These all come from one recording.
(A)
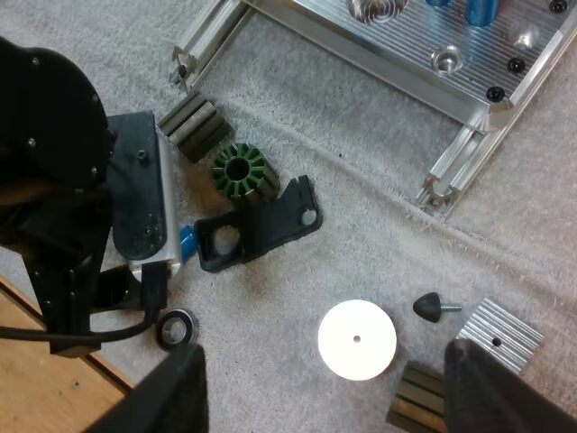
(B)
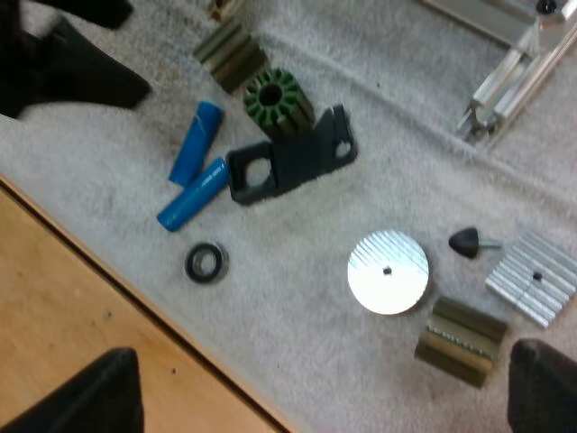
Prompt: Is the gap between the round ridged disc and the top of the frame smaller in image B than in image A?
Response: yes

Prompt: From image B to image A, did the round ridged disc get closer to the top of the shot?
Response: no

